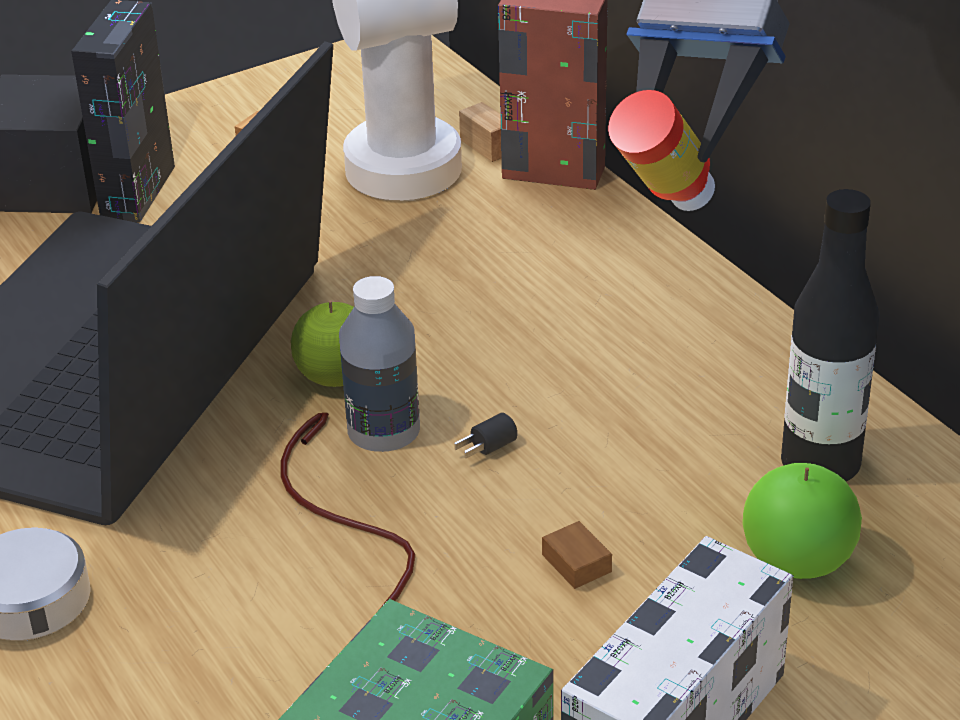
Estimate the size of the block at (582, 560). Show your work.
Real size ≈ 4.5 cm
Endpoints: (555, 531), (598, 577)
Apparent size = √((598 − 555)² + (577 − 531)²) = 63 px
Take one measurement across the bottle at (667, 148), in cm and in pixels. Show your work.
Real size ≈ 4.2 cm
Endpoints: (636, 172), (692, 131)
Apparent size = √((692 − 636)² + (172 − 131)²) = 69 px
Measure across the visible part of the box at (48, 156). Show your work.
Real size ≈ 12.9 cm
Endpoints: (48, 75), (48, 212)
Apparent size = 212 − 75 = 137 px
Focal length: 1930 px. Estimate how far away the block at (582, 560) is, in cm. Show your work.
Distance from the camera = focal length × real size ÷ apparent size = 1930 × 4.5 ÷ 63 = 137.9 cm
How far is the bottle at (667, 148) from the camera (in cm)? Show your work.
Distance from the camera = focal length × real size ÷ apparent size = 1930 × 4.2 ÷ 69 = 117.5 cm
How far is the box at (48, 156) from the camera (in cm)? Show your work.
Distance from the camera = focal length × real size ÷ apparent size = 1930 × 12.9 ÷ 137 = 181.7 cm
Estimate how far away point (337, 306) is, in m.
1.523
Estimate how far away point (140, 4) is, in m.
1.710
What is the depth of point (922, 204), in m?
1.501
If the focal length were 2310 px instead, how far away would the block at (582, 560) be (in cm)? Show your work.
Distance from the camera = focal length × real size ÷ apparent size = 2310 × 4.5 ÷ 63 = 165.0 cm
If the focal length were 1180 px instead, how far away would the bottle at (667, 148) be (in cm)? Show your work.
Distance from the camera = focal length × real size ÷ apparent size = 1180 × 4.2 ÷ 69 = 71.8 cm
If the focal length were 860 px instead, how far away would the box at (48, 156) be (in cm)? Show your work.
Distance from the camera = focal length × real size ÷ apparent size = 860 × 12.9 ÷ 137 = 81.0 cm
